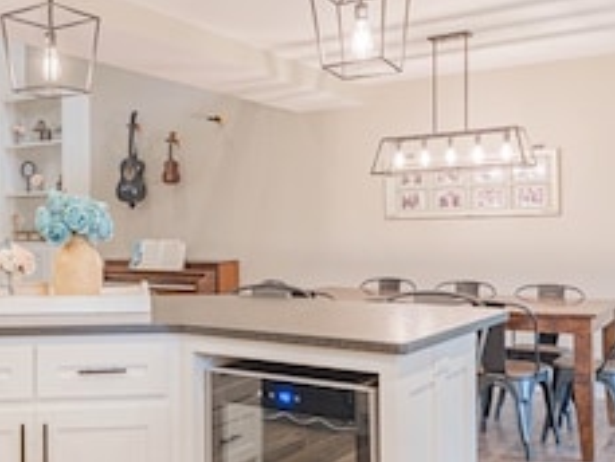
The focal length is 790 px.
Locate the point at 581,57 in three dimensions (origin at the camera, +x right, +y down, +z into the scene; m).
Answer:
(1.88, -1.24, 6.07)

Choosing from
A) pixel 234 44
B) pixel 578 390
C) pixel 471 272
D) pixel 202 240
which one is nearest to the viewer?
pixel 578 390

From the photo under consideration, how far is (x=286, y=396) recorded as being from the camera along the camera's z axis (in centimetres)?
217

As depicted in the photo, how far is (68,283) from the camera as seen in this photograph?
8.07 ft

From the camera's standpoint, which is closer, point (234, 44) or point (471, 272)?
point (234, 44)

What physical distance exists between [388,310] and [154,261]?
15.6 feet

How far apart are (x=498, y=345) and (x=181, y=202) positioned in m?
4.29

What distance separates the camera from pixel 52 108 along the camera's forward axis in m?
8.31

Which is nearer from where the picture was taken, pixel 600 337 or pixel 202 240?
pixel 600 337

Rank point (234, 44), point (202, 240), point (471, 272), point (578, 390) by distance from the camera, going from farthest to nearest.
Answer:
point (202, 240), point (471, 272), point (234, 44), point (578, 390)

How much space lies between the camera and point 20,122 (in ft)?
27.9

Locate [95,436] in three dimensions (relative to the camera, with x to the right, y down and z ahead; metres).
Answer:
(-0.62, 0.60, 2.23)

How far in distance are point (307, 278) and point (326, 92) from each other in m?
1.71

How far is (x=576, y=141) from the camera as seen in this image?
241 inches

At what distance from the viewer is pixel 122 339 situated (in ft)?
7.41

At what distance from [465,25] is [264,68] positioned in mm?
1393

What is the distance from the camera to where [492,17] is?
4909 millimetres

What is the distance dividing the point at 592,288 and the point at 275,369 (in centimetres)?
441

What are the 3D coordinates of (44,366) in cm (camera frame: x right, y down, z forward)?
(-77, 39, 219)

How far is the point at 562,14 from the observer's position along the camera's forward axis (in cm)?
490

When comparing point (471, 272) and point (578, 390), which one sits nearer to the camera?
point (578, 390)

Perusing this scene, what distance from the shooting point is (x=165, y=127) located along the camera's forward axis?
7.94 m

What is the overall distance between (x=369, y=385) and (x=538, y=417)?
3713 mm
